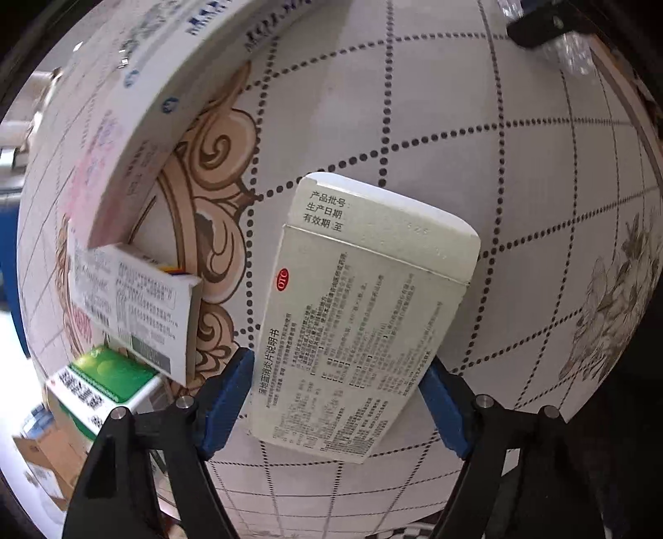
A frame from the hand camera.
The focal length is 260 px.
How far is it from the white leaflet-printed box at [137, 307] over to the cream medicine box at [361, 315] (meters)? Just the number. 0.125
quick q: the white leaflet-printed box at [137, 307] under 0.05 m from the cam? nope
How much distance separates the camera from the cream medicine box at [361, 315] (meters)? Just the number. 0.100
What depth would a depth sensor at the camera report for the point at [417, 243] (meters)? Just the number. 0.089
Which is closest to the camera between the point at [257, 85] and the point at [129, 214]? point at [257, 85]
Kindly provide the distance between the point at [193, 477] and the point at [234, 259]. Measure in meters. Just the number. 0.086
